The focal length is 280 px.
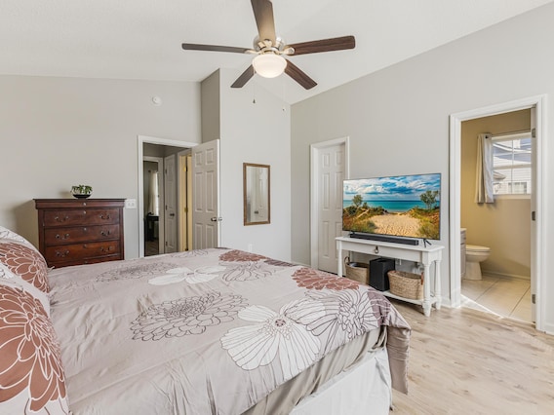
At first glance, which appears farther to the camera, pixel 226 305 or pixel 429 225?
pixel 429 225

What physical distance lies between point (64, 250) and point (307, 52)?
3.06 m

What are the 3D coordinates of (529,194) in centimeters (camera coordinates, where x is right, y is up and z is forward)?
(349, 18, 389)

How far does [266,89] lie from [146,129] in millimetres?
1931

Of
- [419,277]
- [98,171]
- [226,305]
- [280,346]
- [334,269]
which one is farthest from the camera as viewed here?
[334,269]

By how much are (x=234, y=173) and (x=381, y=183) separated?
2.06 meters

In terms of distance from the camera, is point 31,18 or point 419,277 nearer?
point 31,18

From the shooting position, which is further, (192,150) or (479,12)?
(192,150)

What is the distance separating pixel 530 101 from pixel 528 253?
2422 millimetres

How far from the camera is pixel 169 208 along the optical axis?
5.86m

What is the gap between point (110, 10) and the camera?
2.34 m

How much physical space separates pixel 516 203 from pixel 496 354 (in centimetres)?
278

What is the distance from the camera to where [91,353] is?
2.95 ft

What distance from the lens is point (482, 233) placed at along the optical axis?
4275mm

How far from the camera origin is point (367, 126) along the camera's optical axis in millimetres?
3735

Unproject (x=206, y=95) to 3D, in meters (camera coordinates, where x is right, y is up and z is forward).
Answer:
(-1.06, 1.68, 4.31)

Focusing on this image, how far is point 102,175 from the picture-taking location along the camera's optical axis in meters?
3.63

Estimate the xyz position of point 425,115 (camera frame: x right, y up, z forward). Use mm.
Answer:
(1672, 1034, 3167)

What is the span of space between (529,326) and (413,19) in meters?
3.09

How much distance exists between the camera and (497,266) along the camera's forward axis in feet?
13.6

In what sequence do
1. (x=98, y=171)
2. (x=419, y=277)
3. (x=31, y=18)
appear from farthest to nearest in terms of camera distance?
(x=98, y=171), (x=419, y=277), (x=31, y=18)

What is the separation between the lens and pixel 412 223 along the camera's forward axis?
3.04m

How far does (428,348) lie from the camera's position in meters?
2.22
